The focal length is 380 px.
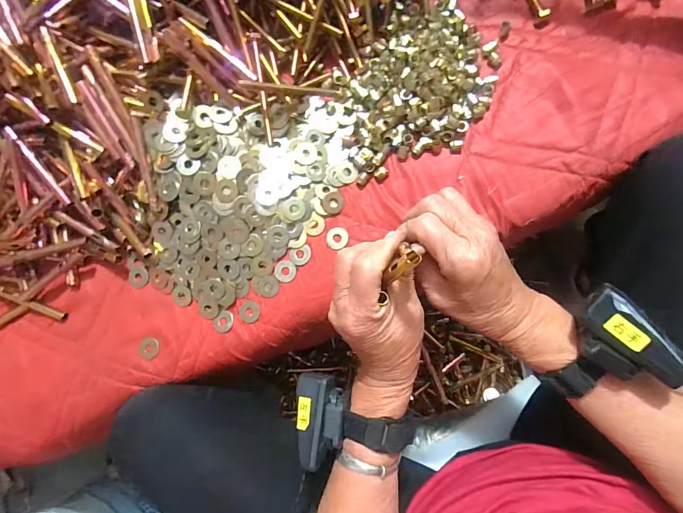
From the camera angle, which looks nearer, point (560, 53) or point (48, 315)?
point (560, 53)

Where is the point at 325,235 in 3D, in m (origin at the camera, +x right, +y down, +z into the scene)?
(-0.016, -0.020, 0.380)

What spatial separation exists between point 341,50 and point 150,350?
0.358m

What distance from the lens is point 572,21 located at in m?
0.356

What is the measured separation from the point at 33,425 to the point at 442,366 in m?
0.492

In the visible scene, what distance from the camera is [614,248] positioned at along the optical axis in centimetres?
35.3

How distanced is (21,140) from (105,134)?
0.079m

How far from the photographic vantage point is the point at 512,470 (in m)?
0.330

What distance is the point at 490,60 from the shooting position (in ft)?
1.190

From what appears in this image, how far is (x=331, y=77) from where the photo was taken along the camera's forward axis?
1.264ft

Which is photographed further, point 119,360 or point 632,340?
point 119,360

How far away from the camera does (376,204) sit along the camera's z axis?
37.0 cm

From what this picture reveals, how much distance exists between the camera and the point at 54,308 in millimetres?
406

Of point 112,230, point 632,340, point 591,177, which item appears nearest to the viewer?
point 632,340

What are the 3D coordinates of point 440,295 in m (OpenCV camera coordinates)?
(0.078, 0.031, 0.301)

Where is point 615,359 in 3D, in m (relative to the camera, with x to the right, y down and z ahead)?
(0.184, 0.069, 0.258)

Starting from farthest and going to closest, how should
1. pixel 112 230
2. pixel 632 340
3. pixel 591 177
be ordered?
pixel 112 230 > pixel 591 177 > pixel 632 340

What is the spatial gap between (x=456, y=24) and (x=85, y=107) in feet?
1.184

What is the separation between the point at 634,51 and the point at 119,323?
0.558m

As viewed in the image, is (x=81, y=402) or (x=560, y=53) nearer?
(x=560, y=53)

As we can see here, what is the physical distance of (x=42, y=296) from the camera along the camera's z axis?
41.1cm

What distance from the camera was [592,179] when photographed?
345 millimetres

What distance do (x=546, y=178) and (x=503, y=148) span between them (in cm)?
4.6
